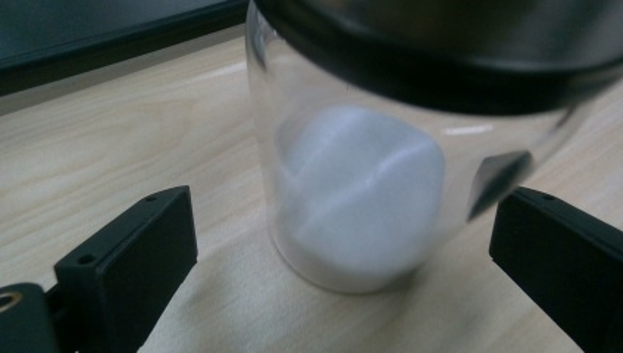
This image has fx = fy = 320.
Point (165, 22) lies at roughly 17.2 cm from the camera.
